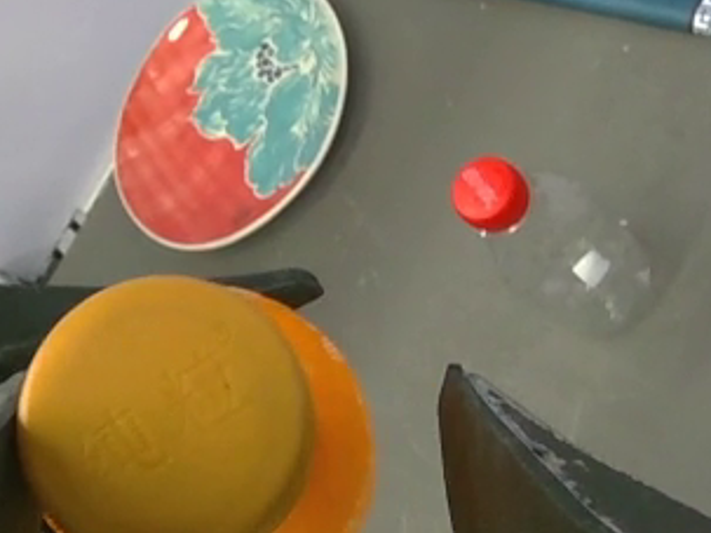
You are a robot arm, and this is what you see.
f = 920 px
less depth (the surface at <205, 12> vs the surface at <97, 433>): the surface at <97, 433>
distance the surface at <515, 447> to the surface at <48, 311>: 0.118m
the surface at <102, 245> distance to camera: 0.745m
estimated depth of the surface at <444, 261>: 0.570m
closer one (the surface at <48, 311>, the surface at <625, 289>): the surface at <48, 311>
distance camera to the surface at <515, 447>: 0.112m
